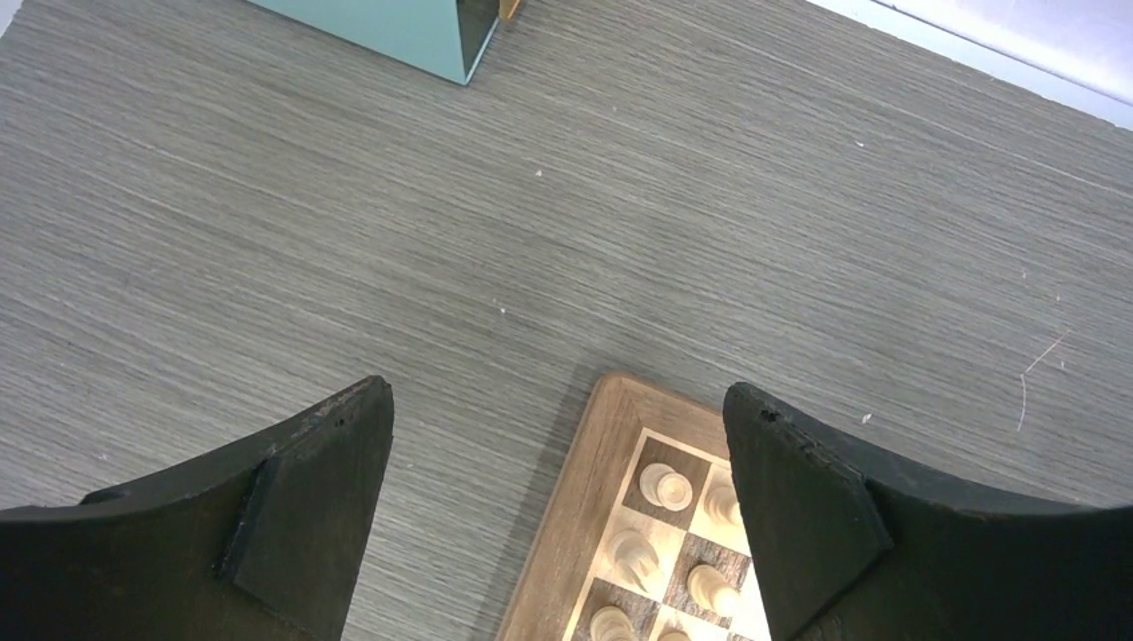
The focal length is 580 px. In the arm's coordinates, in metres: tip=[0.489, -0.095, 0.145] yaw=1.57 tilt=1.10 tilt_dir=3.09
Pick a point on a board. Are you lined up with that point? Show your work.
Board: at (651, 434)
Spot straight below the gripper: (532, 422)
Error right in the image ≈ 0.050 m
Error up in the image ≈ -0.006 m
Image right, in the arm's axes = (cos(yaw), sin(yaw)) = (cos(1.57), sin(1.57)) = (0.001, 1.000)
Image up, in the arm's axes = (-sin(yaw), cos(yaw)) = (-1.000, 0.001)
Move = error right × image right + error up × image up = 0.050 × (0.001, 1.000) + (-0.006) × (-1.000, 0.001) = (0.006, 0.050) m
Goal = tip + move = (0.489, -0.095) + (0.006, 0.050) = (0.495, -0.045) m
Length of the move = √(0.006² + 0.050²) = 0.050 m
Lined up (within 0.02 m)? 0.050 ≥ 0.02, so no
